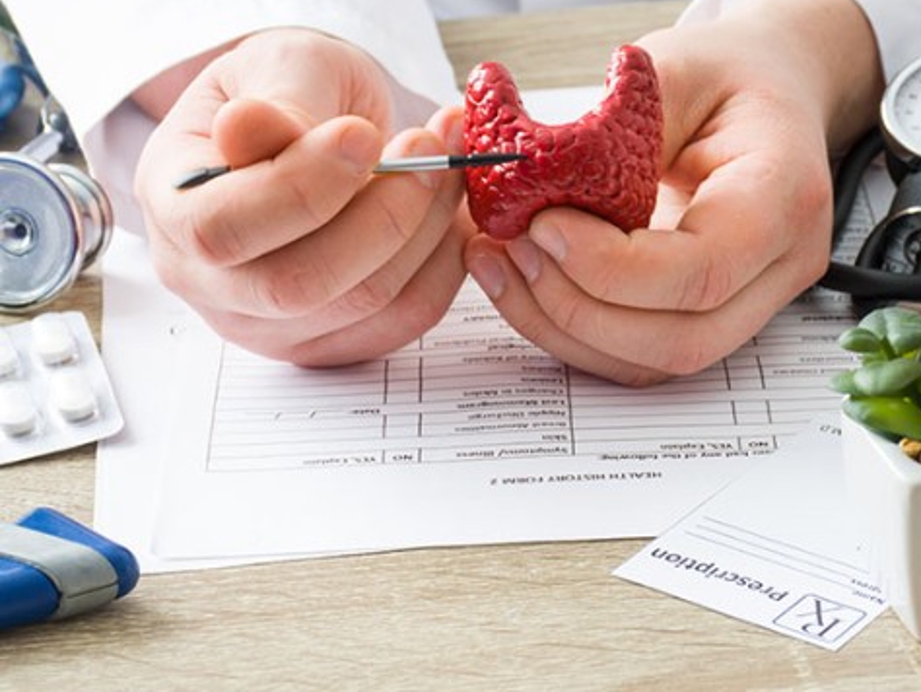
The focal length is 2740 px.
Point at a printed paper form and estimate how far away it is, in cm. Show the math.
Pixel: (424, 436)
Opposite edges: (103, 448), (832, 407)
Apparent size = sqrt((832 - 103)^2 + (448 - 407)^2) = 730 px
True size: about 22.2 cm
Distance from the camera = focal length * true size / apparent size = 2740 * 22.2 / 730 = 83.3 cm
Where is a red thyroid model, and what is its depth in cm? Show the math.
Pixel: (566, 152)
Opposite edges: (467, 172), (661, 133)
Apparent size = sqrt((661 - 467)^2 + (172 - 133)^2) = 198 px
True size: about 5.9 cm
Distance from the camera = focal length * true size / apparent size = 2740 * 5.9 / 198 = 81.6 cm
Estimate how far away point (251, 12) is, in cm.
95.2
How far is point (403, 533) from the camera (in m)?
0.79
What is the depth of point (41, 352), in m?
0.88
